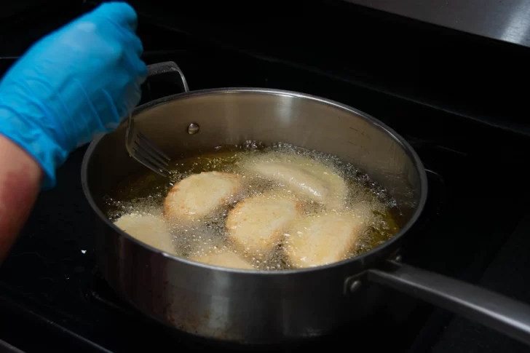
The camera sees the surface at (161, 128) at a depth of 72 cm.
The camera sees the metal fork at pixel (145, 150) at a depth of 69 cm.
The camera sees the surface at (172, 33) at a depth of 88 cm.
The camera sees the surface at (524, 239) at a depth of 67 cm.
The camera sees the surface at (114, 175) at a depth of 69 cm.
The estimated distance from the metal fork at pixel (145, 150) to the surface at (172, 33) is 24 cm.
